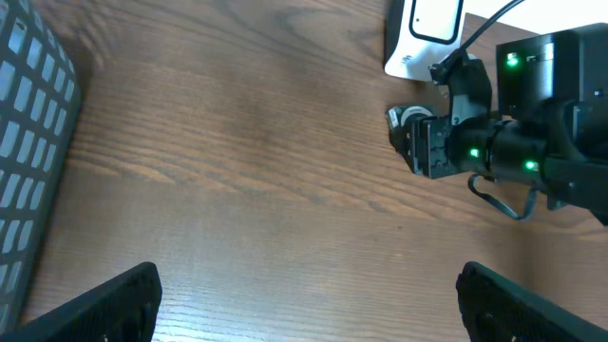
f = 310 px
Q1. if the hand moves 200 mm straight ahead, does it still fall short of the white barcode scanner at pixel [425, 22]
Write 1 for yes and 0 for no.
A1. 1

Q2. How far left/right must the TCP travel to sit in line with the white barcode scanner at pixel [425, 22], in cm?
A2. 15.4 cm right, more or less.

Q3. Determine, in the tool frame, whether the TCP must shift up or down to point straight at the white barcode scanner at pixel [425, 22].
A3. Move up.

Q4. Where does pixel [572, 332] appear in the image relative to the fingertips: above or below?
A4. In the image, pixel [572, 332] is below the fingertips.

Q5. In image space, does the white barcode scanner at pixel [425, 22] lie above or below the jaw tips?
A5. The white barcode scanner at pixel [425, 22] appears above the jaw tips in the shot.

